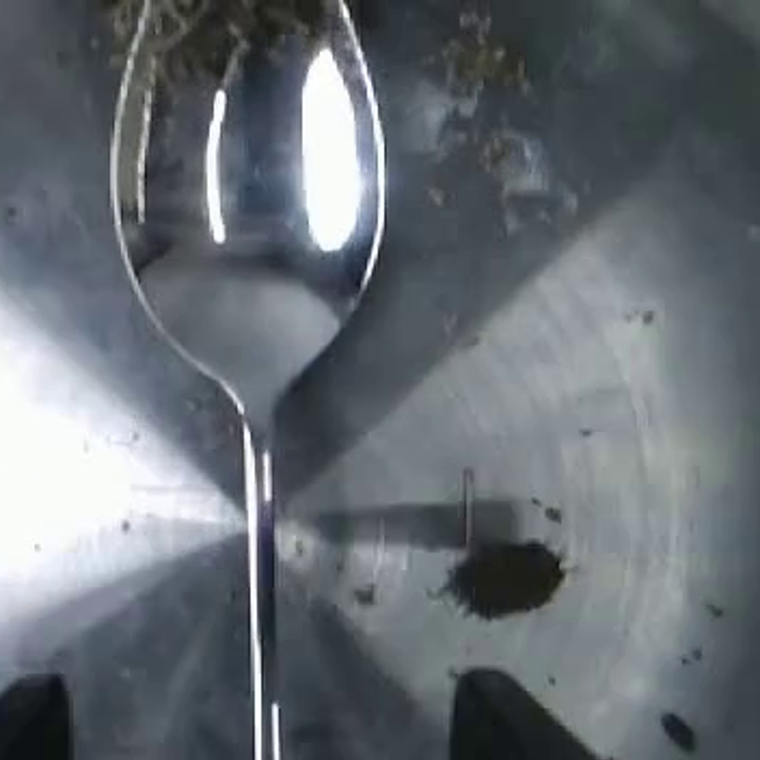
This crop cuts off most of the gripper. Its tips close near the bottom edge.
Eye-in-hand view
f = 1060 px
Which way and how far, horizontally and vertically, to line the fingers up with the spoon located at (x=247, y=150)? left by 0.00 m, up by 0.06 m
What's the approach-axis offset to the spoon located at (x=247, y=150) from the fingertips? about 0.05 m
